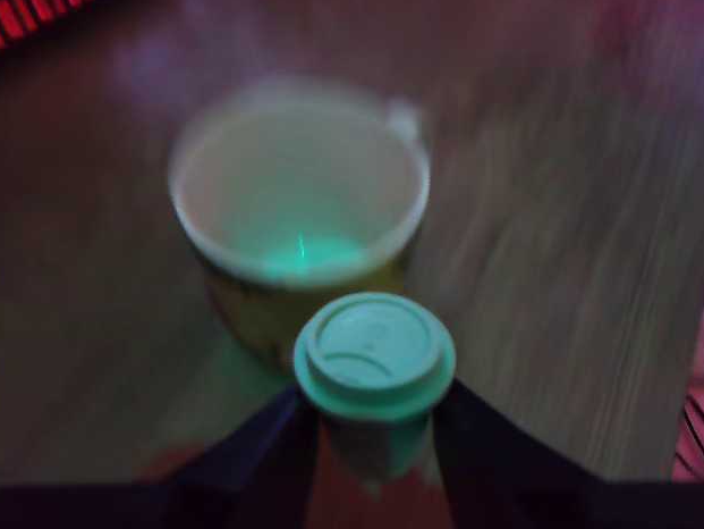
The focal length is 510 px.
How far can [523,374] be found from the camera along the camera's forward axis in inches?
8.32

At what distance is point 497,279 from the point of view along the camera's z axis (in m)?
0.239

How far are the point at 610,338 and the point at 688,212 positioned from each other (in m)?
0.095

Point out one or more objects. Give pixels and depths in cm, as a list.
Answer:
- capsule [374,355]: 11.1 cm

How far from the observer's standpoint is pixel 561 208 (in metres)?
0.265

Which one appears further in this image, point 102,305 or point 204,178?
point 102,305

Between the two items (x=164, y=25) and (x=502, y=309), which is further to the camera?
(x=164, y=25)

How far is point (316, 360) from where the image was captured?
0.353ft

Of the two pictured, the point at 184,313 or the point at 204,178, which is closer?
the point at 204,178

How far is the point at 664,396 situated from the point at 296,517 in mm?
173

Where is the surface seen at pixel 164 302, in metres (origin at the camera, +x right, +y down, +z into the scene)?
(-0.084, 0.017, 0.231)

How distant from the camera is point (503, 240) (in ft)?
0.829

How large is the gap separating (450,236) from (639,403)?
10.8 centimetres

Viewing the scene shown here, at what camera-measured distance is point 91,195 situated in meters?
0.269

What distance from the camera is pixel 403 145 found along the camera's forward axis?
0.179 metres

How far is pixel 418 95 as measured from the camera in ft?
1.050

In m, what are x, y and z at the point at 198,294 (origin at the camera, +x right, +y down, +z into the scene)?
(-0.070, 0.014, 0.233)

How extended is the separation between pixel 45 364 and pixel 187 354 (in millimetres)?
58
